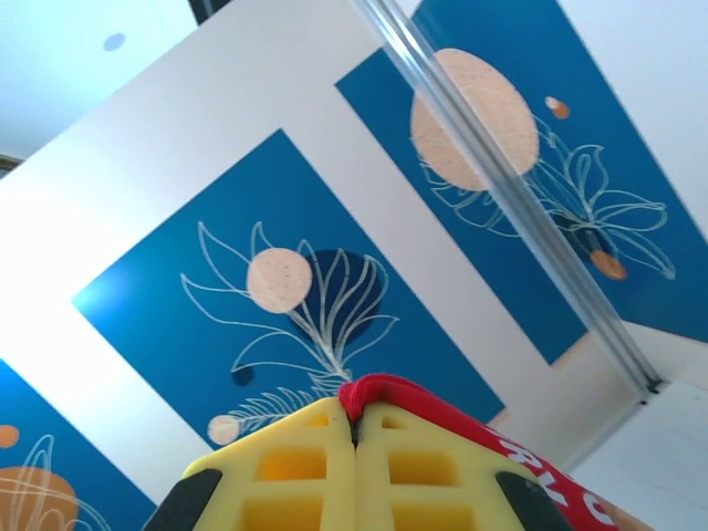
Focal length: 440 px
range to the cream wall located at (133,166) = 64.3 centimetres
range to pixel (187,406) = 68.7 centimetres
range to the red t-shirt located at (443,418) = 8.0 centimetres
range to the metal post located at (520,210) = 72.8 centimetres
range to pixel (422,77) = 68.4 centimetres
